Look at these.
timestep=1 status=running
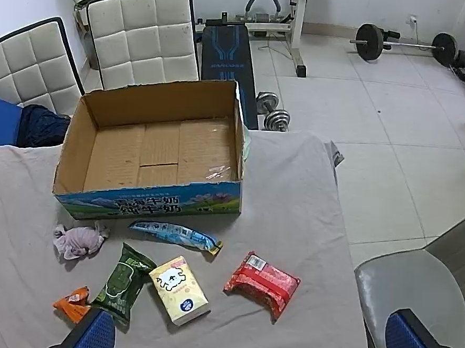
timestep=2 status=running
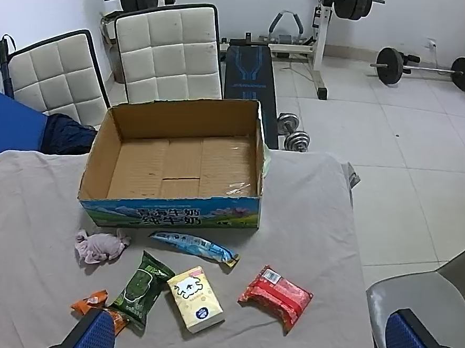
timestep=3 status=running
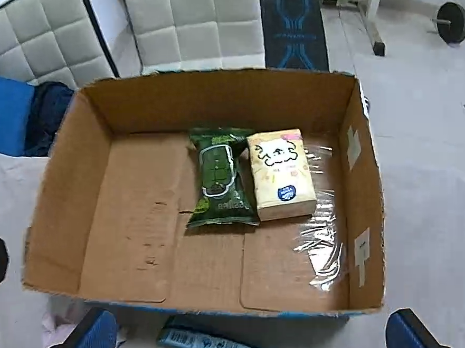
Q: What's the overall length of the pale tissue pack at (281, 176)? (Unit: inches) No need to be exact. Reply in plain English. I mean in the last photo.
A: The span of the pale tissue pack at (281, 176) along its longest direction is 4 in.
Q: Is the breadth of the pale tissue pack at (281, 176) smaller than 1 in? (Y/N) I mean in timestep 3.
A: N
